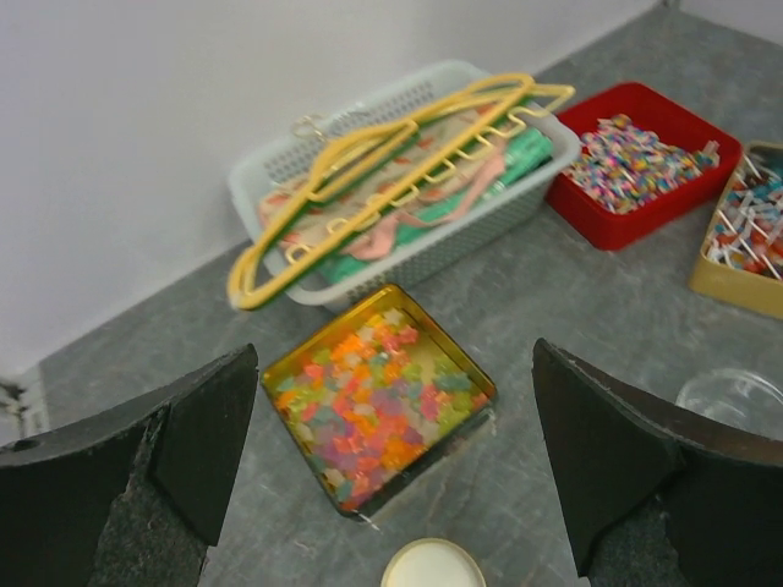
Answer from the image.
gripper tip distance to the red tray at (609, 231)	443 mm
